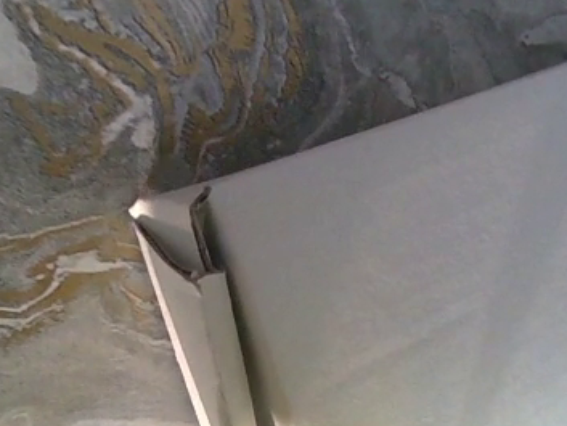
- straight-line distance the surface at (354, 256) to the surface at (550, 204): 3.7 centimetres
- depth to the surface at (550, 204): 10.1 centimetres
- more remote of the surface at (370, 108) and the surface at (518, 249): The surface at (370, 108)
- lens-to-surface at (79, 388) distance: 10.2 centimetres
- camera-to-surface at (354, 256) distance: 8.8 centimetres
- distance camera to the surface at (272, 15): 10.5 centimetres
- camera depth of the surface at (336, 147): 9.1 centimetres
